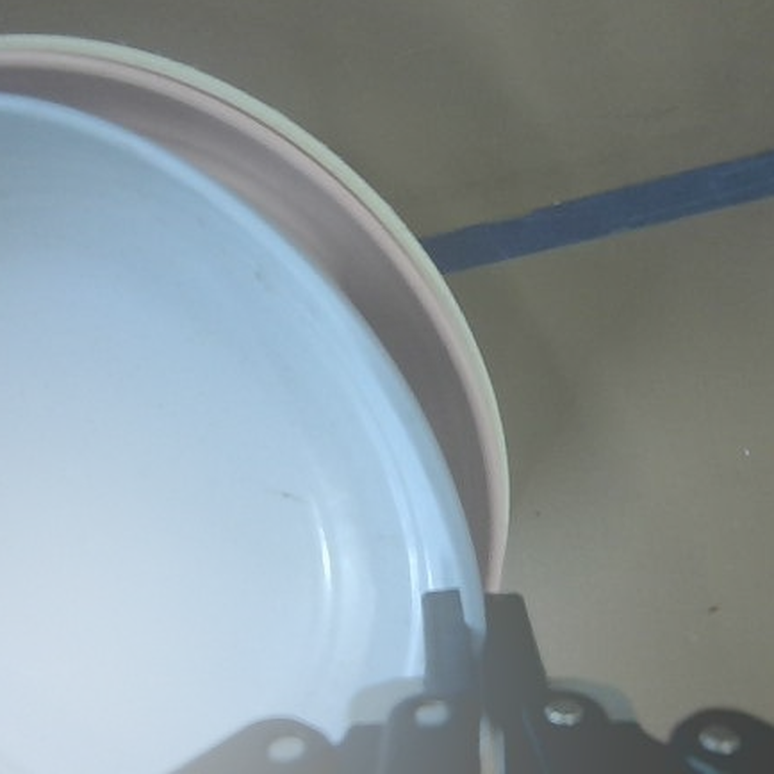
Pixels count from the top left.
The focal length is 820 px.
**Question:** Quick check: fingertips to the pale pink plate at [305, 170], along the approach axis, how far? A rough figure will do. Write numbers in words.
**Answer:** One centimetre

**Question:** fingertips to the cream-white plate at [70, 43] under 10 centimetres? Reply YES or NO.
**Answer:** NO

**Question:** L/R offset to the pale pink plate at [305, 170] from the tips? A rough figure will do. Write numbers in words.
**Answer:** Left by three centimetres

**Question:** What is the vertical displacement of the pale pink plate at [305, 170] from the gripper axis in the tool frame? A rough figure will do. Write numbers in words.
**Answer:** Up by nine centimetres

